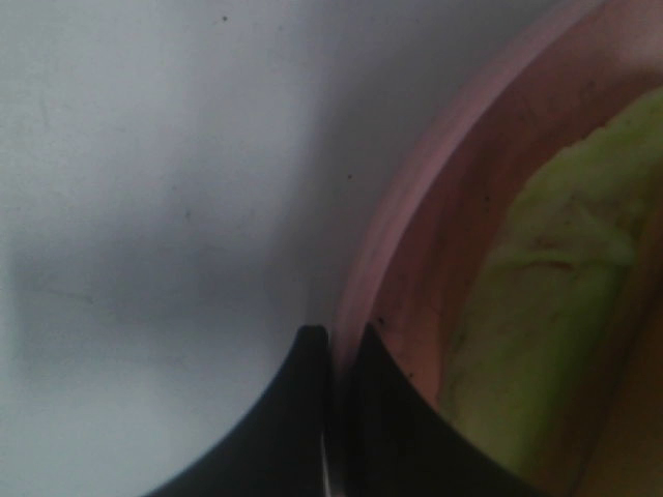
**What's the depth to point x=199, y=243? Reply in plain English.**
I'd say 0.125 meters.

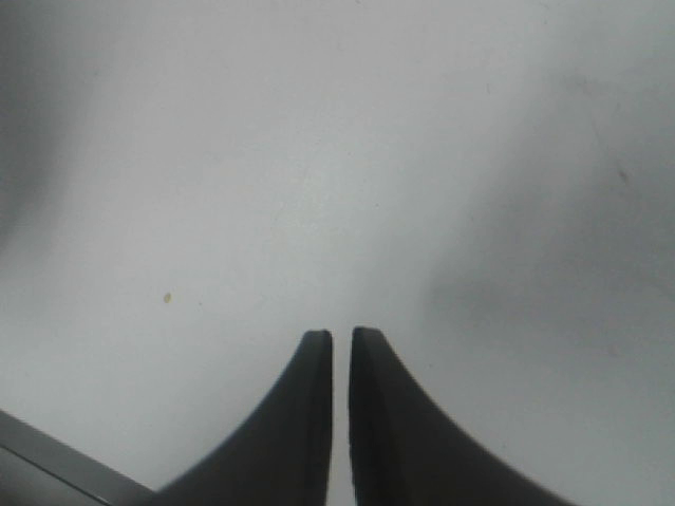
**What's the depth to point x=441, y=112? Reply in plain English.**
I'd say 0.202 meters.

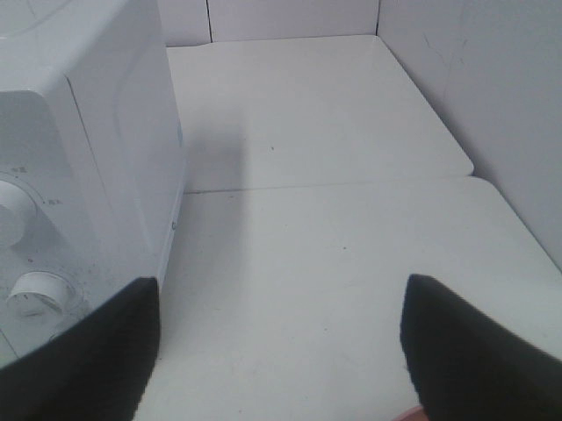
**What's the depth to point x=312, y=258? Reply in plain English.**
I'd say 0.474 meters.

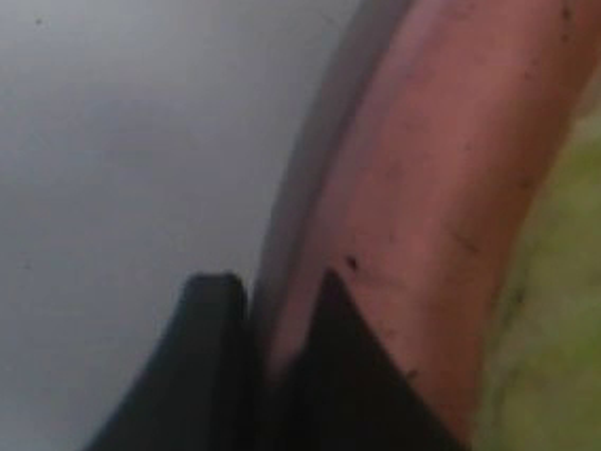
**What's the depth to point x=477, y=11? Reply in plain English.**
I'd say 0.115 meters.

